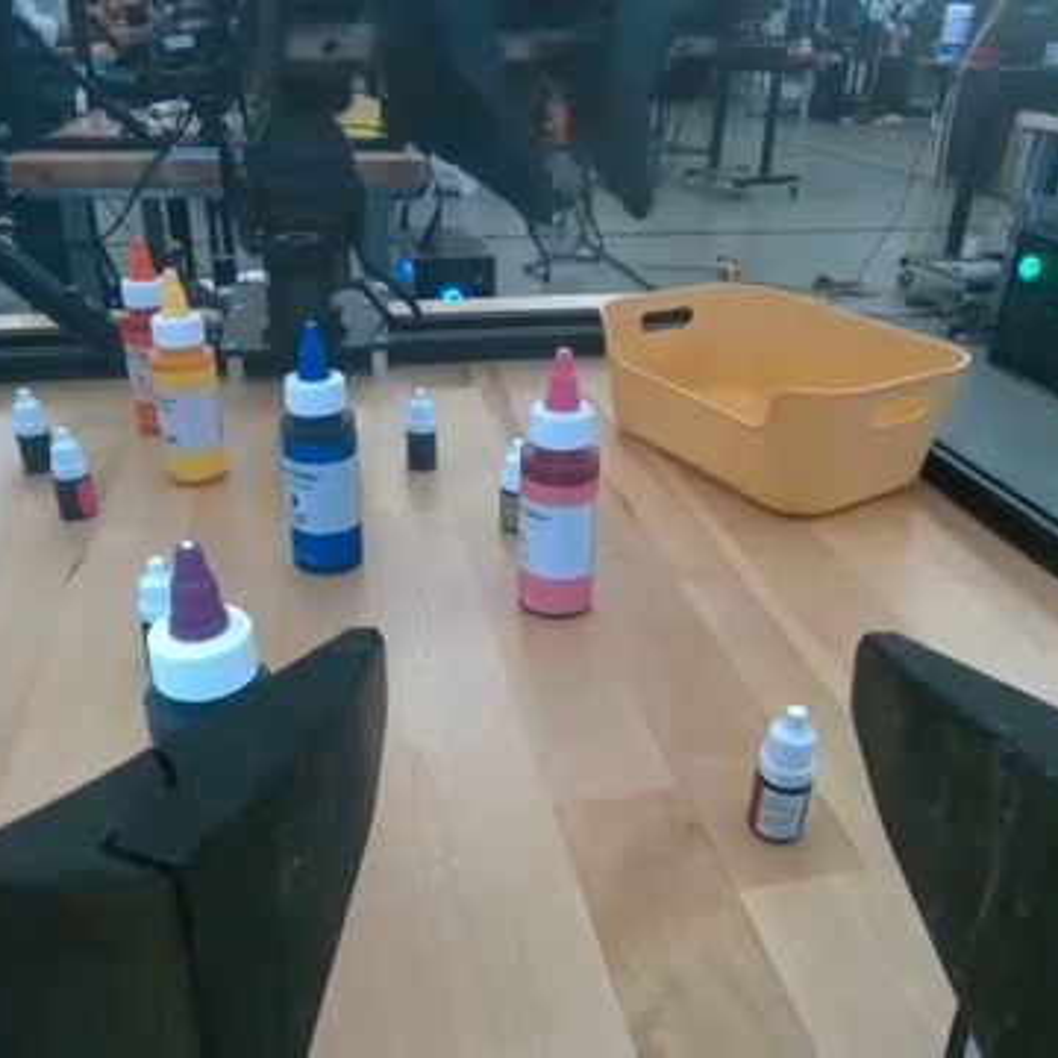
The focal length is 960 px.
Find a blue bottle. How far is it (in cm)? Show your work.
Position in the image: (315, 424)
Endpoints: (312, 324), (328, 570)
Apparent span = √((328 − 312)² + (570 − 324)²) = 247 px
Physical span ≈ 11.3 cm
Depth = focal length × physical span ÷ apparent span = 960 × 11.3 ÷ 247 = 43.9 cm
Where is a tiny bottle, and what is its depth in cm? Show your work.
Position in the image: (786, 759)
Endpoints: (772, 838), (800, 706)
Apparent span = √((800 − 772)² + (838 − 706)²) = 135 px
Physical span ≈ 4.5 cm
Depth = focal length × physical span ÷ apparent span = 960 × 4.5 ÷ 135 = 32.0 cm
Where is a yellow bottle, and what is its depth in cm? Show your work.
Position in the image: (180, 339)
Endpoints: (173, 271), (198, 484)
Apparent span = √((198 − 173)² + (484 − 271)²) = 214 px
Physical span ≈ 11.6 cm
Depth = focal length × physical span ÷ apparent span = 960 × 11.6 ÷ 214 = 52.0 cm
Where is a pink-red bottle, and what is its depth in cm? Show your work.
Position in the image: (559, 454)
Endpoints: (556, 615), (562, 351)
Apparent span = √((562 − 556)² + (615 − 351)²) = 264 px
Physical span ≈ 11.4 cm
Depth = focal length × physical span ÷ apparent span = 960 × 11.4 ÷ 264 = 41.5 cm
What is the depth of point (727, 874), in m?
0.296
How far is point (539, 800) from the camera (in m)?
0.323
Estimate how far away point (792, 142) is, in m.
3.895
